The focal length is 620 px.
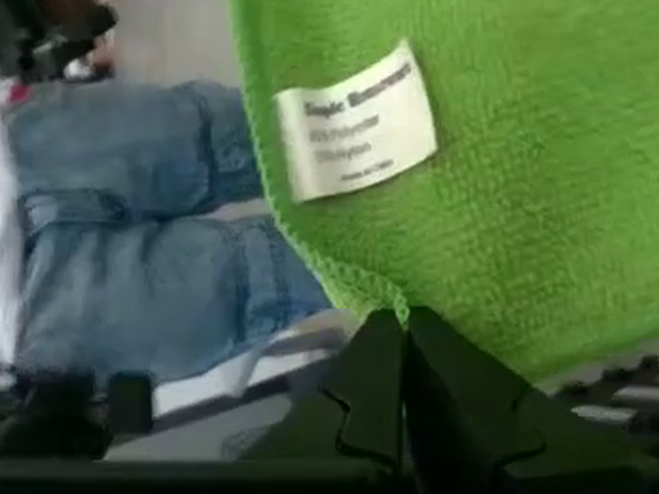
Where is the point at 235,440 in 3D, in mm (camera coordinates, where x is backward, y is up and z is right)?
(-1452, -453, -220)

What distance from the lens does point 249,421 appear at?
1467mm

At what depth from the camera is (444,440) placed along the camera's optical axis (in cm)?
7.6

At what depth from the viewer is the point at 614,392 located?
37.3 centimetres

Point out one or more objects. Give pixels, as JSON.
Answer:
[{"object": "white tag", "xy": [355, 123]}]

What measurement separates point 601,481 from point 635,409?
0.344 meters

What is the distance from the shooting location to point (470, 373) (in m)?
0.078

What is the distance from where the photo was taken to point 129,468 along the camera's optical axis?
0.116 feet

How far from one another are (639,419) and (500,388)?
11.82 inches

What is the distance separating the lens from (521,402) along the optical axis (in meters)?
0.070

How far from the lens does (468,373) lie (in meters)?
0.078

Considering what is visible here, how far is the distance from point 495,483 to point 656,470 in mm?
26

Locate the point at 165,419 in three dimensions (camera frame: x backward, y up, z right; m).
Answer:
(-1.390, -0.386, -0.368)

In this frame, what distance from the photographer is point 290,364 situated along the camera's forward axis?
1.493m
